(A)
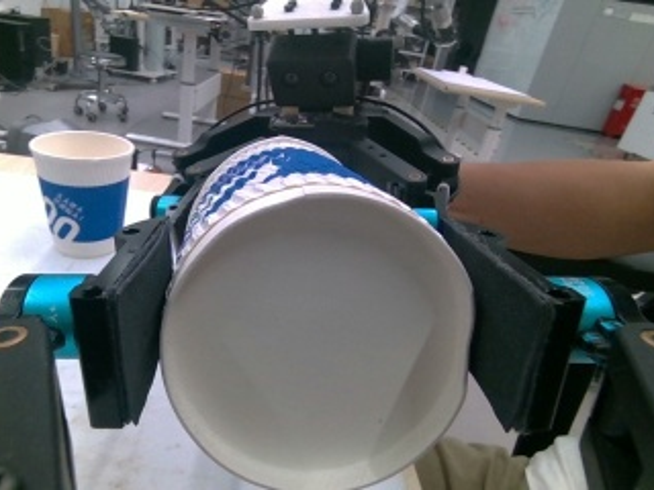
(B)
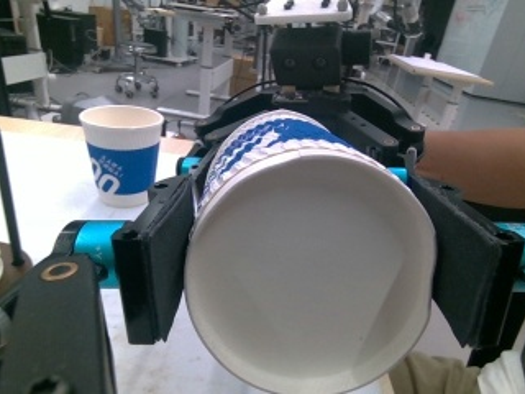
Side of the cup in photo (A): left.
